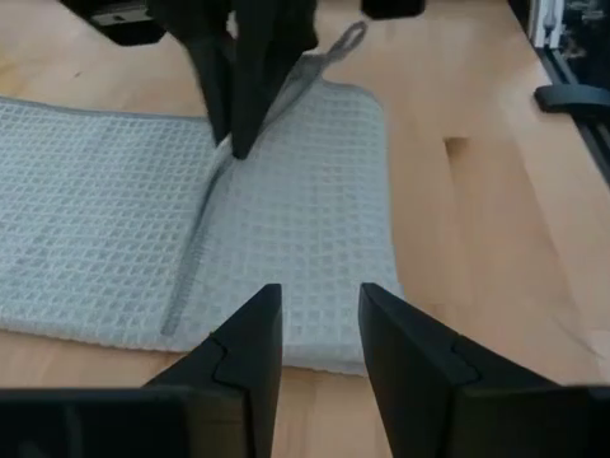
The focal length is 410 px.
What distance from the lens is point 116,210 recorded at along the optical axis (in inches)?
9.25

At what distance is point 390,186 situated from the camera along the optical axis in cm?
25.1

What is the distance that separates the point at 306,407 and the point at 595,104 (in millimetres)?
289

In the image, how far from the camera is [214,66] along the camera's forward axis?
0.633ft

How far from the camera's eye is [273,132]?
0.922 ft

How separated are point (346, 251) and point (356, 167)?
0.067 meters

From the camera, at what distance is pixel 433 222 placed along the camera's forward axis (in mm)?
232

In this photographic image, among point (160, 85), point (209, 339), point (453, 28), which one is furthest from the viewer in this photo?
point (453, 28)

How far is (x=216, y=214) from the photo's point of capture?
23.4 centimetres

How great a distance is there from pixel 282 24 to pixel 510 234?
161mm

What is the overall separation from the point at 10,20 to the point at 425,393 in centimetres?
52.5

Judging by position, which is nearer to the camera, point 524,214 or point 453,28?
point 524,214

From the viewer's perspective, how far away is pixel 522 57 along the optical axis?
0.357 m

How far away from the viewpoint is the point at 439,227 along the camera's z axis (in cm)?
22.9

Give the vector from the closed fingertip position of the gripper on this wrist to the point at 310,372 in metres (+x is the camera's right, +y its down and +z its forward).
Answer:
(-0.003, 0.041, 0.065)

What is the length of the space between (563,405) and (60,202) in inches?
10.43

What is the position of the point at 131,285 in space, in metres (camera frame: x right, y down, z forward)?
(-0.087, 0.028, 0.201)

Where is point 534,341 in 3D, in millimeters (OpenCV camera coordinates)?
(101, 50, 185)

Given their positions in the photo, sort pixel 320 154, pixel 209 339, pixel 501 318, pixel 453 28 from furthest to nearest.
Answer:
1. pixel 453 28
2. pixel 320 154
3. pixel 501 318
4. pixel 209 339

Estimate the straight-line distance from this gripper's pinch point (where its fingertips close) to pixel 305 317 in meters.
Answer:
0.081

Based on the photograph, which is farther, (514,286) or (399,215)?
(399,215)

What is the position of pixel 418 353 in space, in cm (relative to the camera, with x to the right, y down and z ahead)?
(1.9, 2.1, 7.1)

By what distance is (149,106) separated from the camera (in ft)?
1.006

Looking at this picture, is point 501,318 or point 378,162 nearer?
point 501,318

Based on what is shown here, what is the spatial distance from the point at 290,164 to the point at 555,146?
0.176 meters

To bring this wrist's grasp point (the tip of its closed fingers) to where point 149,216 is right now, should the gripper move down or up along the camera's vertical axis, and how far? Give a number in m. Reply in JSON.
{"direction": "up", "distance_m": 0.027}

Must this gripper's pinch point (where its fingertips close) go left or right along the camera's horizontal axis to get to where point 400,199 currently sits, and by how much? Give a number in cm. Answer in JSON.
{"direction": "right", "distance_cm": 5.1}
